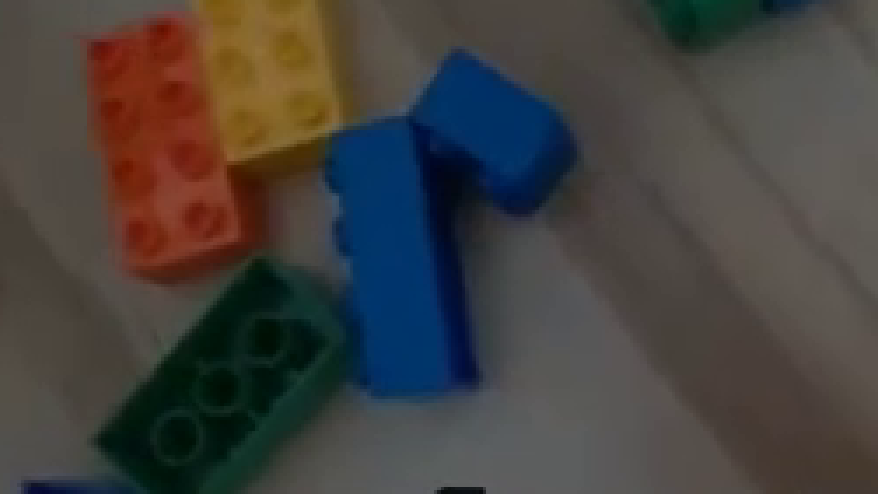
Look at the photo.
Q1. If a grasp were aimed at the exact centre of this view, on which side of the green block at (250,369) would the gripper close, right or left?
A) right B) left
A1. A

Q2. In top-left-origin pixel coordinates, is the y of the long blue block at (390,229) minus the y of the green block at (250,369) positive or negative?
A) positive B) negative
A2. B

Q3. Told to pick the object farther left in the photo, which should the robot choose: the green block at (250,369) or the long blue block at (390,229)?
A) the long blue block B) the green block
A3. B

